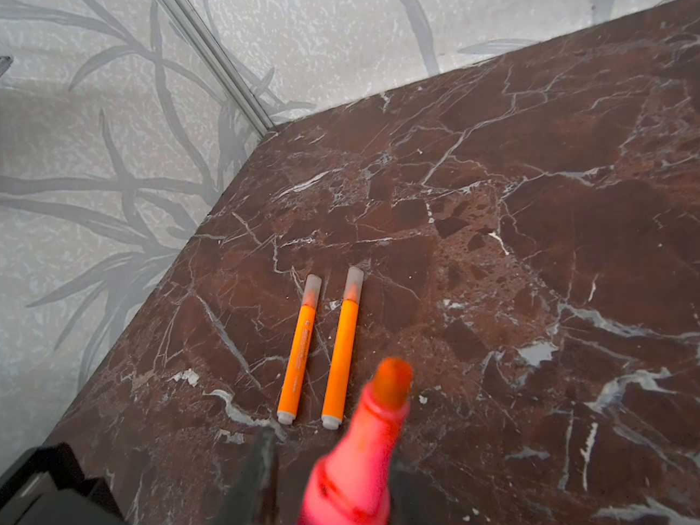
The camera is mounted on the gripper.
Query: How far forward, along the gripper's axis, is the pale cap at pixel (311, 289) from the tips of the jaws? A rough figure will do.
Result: 10 inches
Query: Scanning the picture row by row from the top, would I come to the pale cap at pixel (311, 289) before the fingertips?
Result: yep
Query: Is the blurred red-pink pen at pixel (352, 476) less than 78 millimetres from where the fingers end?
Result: yep
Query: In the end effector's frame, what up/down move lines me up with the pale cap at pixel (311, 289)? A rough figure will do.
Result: down 5 inches
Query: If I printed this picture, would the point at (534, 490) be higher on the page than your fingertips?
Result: nope
